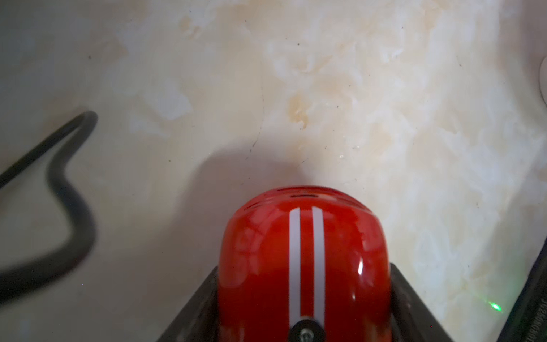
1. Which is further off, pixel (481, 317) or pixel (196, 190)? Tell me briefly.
It would be pixel (481, 317).
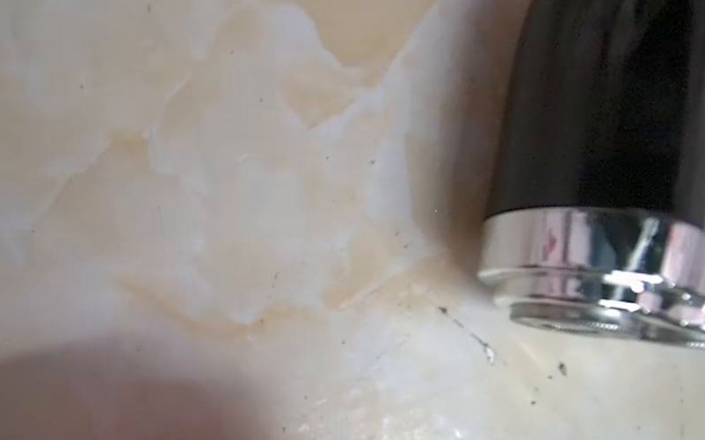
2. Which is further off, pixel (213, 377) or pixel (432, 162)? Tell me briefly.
It would be pixel (432, 162).
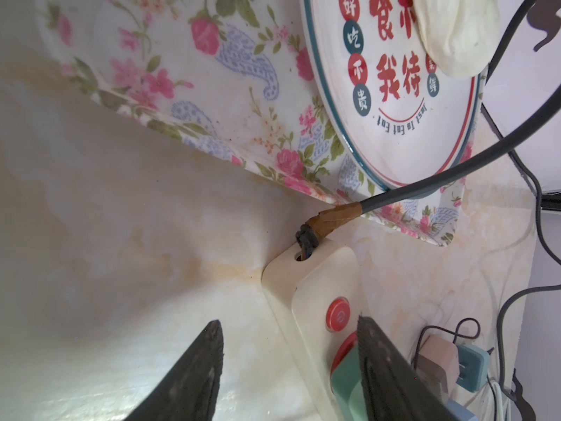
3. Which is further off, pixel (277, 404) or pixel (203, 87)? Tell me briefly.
It would be pixel (277, 404).
